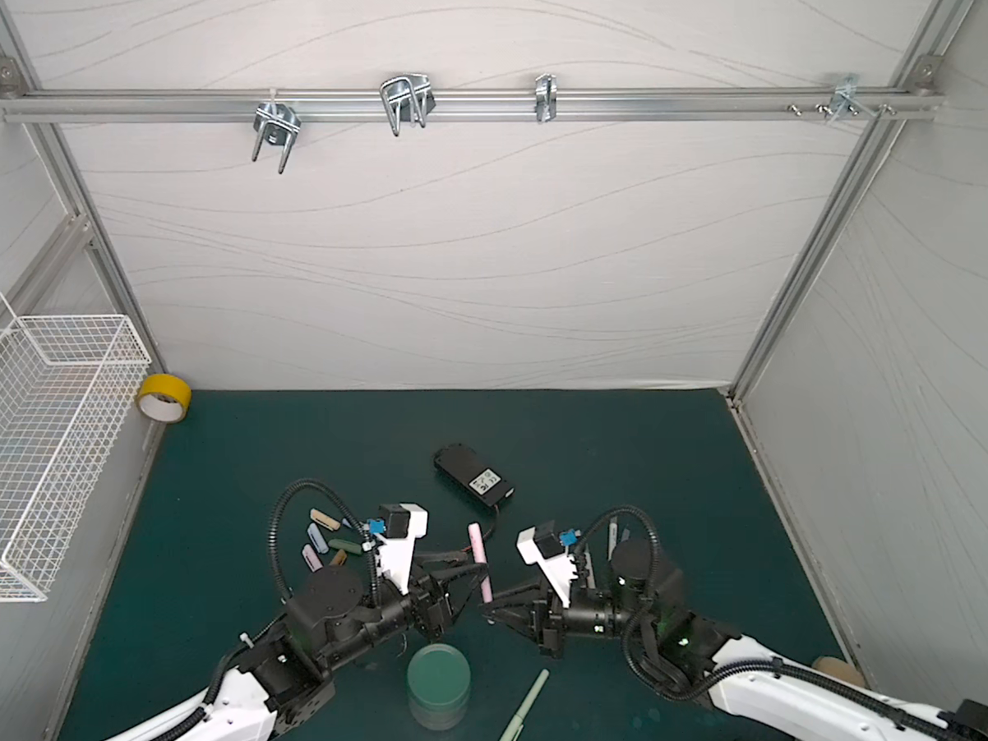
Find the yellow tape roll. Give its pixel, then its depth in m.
(161, 395), 1.180 m
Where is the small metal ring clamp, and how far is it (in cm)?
(546, 106), 79.6 cm
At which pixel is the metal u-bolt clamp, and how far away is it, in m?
(276, 121), 0.810 m
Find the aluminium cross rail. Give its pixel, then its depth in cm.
(6, 94), 78.0 cm
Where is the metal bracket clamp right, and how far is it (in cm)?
(845, 96), 78.3 cm
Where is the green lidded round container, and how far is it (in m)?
(439, 674), 0.769 m
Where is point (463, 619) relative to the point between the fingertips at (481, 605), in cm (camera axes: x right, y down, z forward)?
-2.5, -0.3, -7.1
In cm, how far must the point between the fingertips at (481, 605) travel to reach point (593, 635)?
13.6
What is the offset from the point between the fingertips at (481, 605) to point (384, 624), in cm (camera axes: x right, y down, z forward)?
-11.1, -0.6, -10.0
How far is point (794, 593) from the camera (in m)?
0.980
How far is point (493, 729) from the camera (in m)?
0.822
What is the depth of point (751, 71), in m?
0.818
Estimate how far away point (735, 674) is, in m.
0.568
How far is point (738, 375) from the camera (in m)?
1.247
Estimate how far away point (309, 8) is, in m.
0.757
